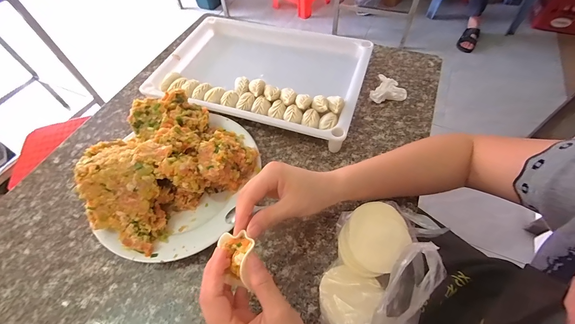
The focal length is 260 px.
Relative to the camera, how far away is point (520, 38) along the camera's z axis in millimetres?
1728

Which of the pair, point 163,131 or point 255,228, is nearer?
point 255,228

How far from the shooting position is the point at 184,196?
14.60 inches

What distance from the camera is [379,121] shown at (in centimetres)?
46.8

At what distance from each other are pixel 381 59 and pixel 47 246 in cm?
66.2

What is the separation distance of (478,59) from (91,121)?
1.950 meters

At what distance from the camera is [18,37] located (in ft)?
4.246

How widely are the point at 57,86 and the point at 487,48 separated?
2.646 metres

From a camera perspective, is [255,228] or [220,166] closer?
[255,228]

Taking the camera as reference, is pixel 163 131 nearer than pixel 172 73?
Yes

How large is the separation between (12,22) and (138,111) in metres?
1.501

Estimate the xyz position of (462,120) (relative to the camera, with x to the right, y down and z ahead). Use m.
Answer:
(0.989, -0.235, 1.493)

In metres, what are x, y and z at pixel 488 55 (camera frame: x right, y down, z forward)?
(1.205, -0.638, 1.588)

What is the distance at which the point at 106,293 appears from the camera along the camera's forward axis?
336 millimetres

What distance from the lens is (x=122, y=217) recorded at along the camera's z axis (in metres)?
0.329

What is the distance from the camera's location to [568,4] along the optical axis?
1721mm

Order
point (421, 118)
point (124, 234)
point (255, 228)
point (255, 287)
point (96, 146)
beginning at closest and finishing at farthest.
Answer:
point (255, 287)
point (255, 228)
point (124, 234)
point (96, 146)
point (421, 118)

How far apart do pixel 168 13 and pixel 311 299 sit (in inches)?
109.16

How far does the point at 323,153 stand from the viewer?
17.18 inches

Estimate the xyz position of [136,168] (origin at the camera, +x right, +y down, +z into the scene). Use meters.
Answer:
(-0.186, 0.008, 0.324)

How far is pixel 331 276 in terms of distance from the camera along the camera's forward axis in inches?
11.91

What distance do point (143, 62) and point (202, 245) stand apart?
8.574ft

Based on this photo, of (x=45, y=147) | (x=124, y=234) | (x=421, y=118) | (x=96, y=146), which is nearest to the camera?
(x=124, y=234)
